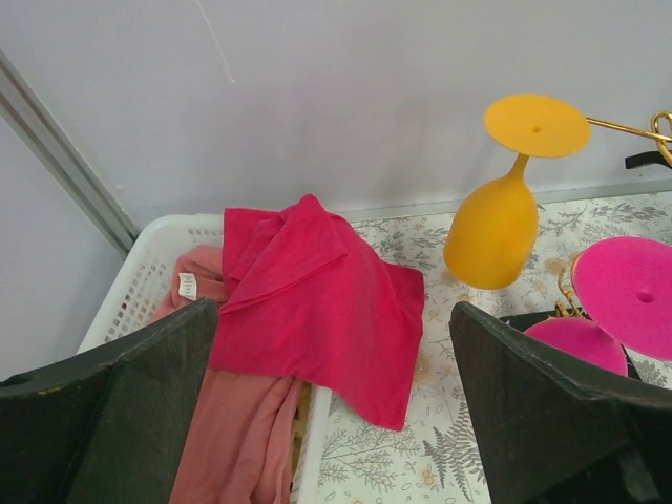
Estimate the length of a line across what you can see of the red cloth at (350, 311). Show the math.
True size ~ 24.2 cm
Edges: (226, 287), (421, 326)
Apparent size = sqrt((421 - 226)**2 + (326 - 287)**2) = 199 px
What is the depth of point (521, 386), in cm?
9.2
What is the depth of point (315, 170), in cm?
57.9
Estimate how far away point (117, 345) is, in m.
0.097
